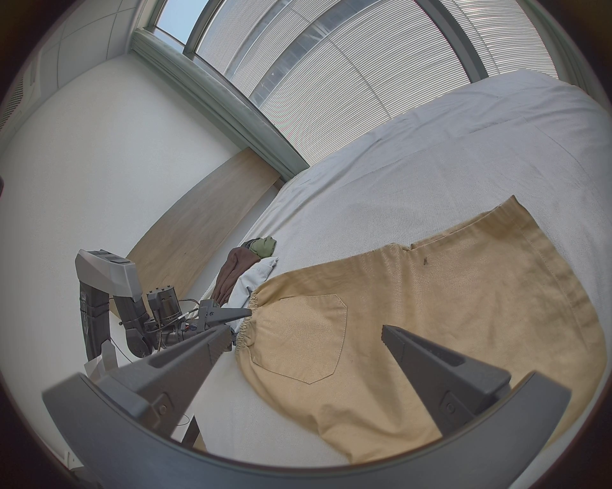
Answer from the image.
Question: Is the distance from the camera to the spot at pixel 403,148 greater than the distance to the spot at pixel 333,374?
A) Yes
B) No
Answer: A

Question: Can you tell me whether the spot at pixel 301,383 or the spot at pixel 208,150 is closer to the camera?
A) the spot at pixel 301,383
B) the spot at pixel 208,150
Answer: A

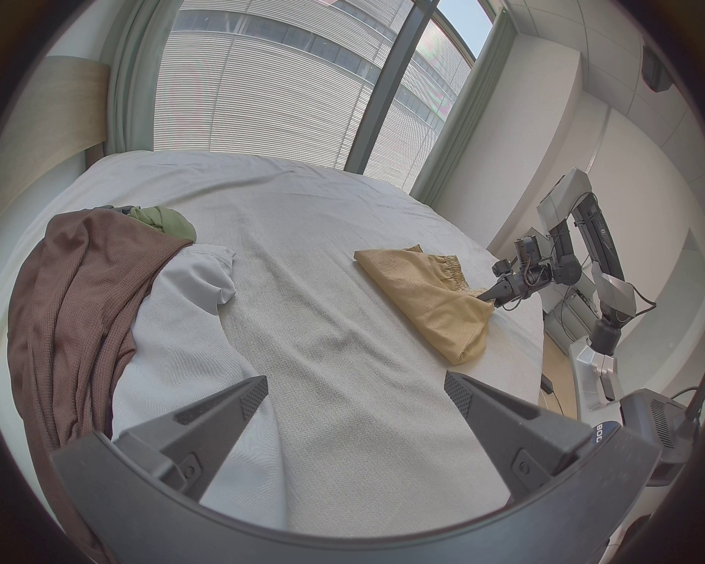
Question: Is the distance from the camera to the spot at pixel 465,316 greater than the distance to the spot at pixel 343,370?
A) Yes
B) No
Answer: A

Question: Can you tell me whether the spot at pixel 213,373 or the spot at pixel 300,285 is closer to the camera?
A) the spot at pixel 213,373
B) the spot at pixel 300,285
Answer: A

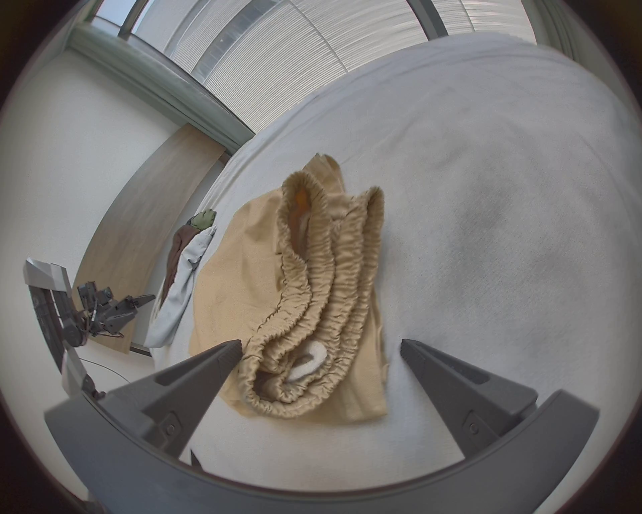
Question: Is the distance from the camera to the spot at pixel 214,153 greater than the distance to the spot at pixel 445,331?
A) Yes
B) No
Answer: A

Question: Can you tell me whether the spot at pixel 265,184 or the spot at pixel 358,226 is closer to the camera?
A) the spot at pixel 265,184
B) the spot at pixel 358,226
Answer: B

